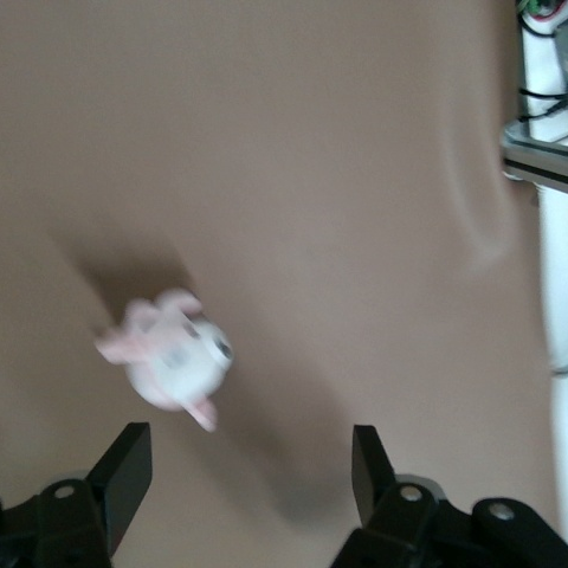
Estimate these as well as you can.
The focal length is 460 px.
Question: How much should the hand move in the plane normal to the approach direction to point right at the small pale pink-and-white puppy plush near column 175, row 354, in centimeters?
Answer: 10.9 left and 4.3 down

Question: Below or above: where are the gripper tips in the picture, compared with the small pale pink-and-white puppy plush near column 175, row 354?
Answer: below

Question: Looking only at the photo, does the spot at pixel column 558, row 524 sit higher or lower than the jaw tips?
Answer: lower

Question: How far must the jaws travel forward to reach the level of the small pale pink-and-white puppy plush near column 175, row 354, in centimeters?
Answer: 35.3

